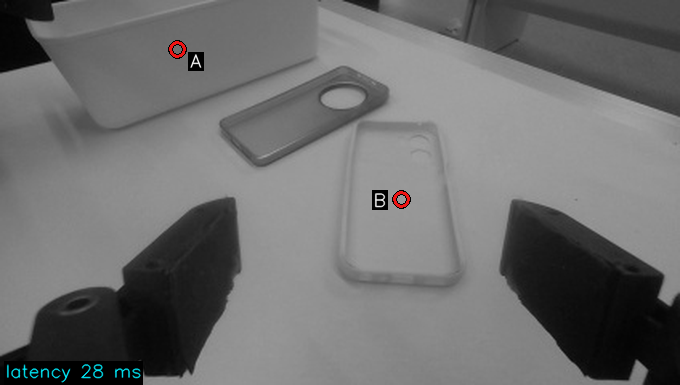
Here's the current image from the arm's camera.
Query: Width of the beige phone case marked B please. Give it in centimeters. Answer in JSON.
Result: {"value_cm": 8.3}
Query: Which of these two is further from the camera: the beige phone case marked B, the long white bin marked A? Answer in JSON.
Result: {"value": "long white bin"}
